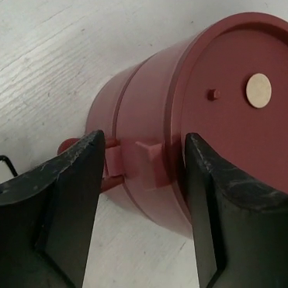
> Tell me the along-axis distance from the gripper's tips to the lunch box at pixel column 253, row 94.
Around 1.5 inches forward.
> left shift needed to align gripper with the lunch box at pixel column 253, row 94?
No
